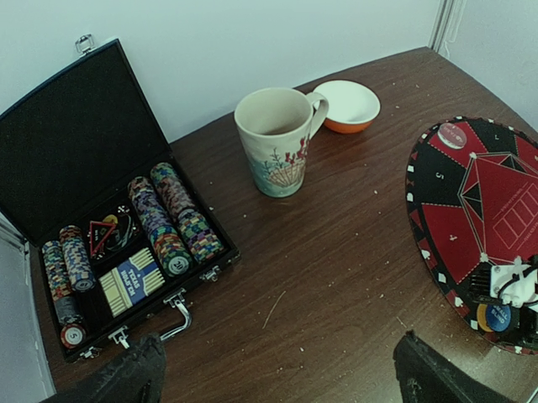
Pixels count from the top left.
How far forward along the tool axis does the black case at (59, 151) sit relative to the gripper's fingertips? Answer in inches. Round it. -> 10 in.
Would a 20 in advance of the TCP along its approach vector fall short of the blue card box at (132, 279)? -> No.
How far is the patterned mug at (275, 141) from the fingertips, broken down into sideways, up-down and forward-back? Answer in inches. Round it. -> Left by 0 in, up by 1 in and forward by 10 in.
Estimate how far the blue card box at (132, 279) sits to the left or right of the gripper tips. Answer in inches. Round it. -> Left by 8 in.
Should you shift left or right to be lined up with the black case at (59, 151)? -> Left.
